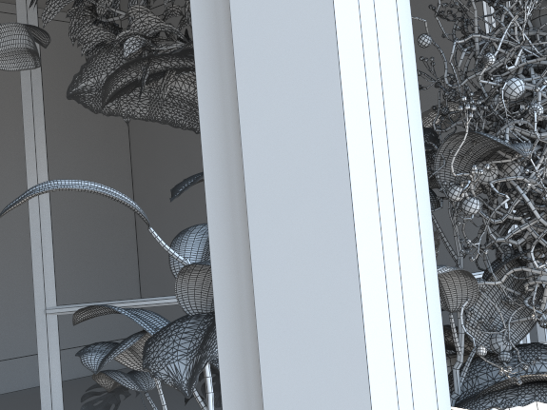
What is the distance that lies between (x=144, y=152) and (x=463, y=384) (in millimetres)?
8361

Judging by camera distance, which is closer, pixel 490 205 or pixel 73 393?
pixel 490 205

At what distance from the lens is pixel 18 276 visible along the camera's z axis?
823 cm

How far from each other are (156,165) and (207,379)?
8295 millimetres

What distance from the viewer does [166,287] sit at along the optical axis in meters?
9.06

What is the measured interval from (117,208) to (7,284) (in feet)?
5.19

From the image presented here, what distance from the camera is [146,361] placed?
2.72 ft

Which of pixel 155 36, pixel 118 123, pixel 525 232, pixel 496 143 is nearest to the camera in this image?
pixel 496 143

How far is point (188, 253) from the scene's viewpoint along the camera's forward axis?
979 millimetres

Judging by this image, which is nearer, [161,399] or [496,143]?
[496,143]

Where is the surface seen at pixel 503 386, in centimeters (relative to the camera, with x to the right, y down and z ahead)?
(27, 22, 103)

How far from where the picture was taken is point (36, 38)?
1400mm

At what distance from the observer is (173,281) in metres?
8.98

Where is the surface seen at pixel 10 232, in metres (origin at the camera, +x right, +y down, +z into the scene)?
(-2.59, 0.27, 8.20)

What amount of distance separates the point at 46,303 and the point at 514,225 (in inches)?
58.0

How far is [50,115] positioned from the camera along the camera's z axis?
865cm

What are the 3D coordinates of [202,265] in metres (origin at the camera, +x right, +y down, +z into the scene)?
(-0.07, 0.06, 0.84)

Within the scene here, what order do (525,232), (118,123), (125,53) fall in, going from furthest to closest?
(118,123) → (125,53) → (525,232)

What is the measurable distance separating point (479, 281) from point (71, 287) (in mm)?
8012

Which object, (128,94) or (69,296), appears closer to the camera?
(128,94)

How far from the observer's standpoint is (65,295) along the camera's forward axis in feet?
28.2

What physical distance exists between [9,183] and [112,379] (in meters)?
7.52

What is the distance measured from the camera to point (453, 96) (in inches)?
45.2
